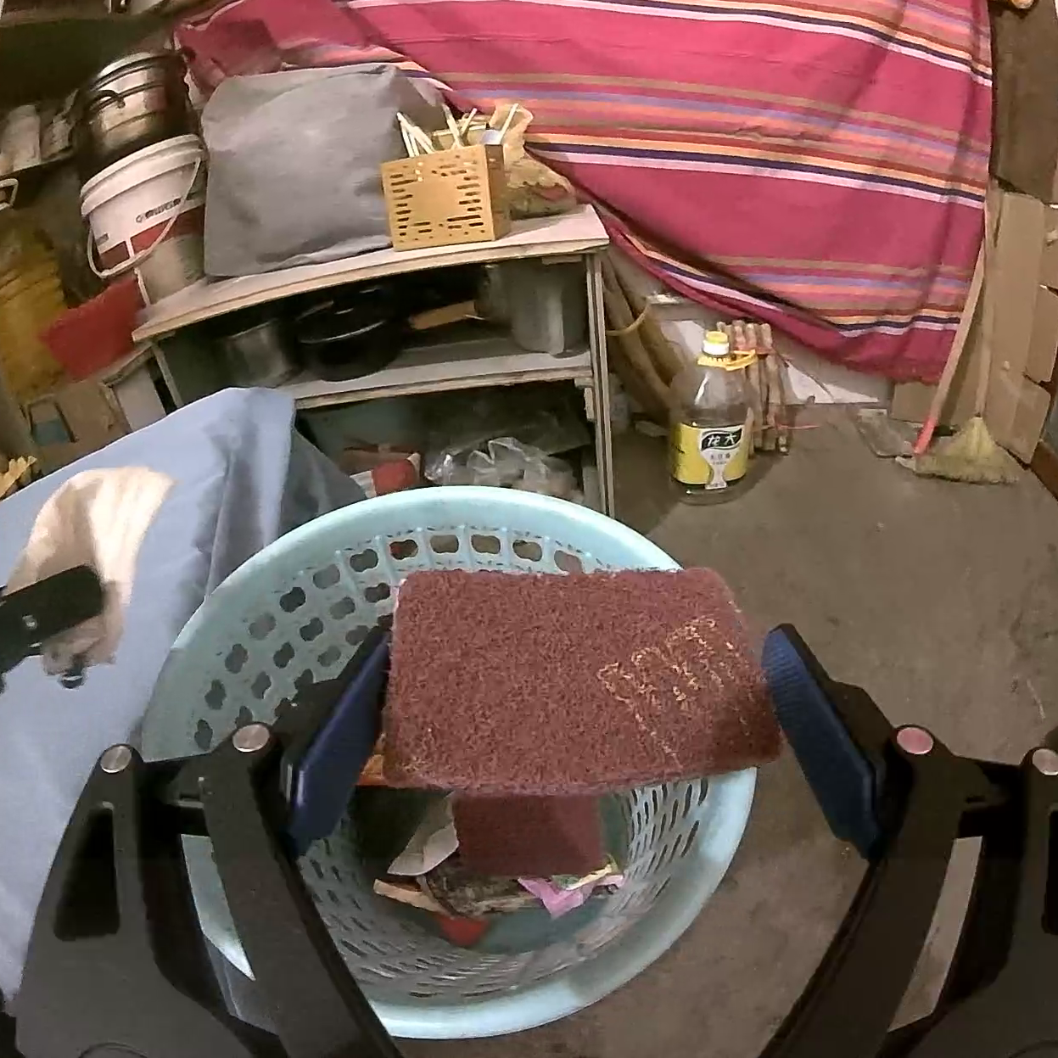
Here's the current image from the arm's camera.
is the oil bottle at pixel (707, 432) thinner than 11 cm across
no
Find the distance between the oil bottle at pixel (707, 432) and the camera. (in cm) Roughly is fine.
93
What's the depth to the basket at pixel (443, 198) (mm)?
580
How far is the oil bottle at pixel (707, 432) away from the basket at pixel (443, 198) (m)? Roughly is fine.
0.60
